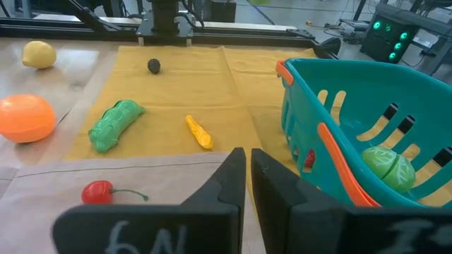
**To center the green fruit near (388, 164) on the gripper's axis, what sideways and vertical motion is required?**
15.5 cm right, then 6.3 cm down

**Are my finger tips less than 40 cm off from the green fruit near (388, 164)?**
Yep

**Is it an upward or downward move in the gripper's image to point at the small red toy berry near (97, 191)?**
Down

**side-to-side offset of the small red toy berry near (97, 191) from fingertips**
12.3 cm left

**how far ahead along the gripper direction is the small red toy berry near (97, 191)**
~7.2 cm

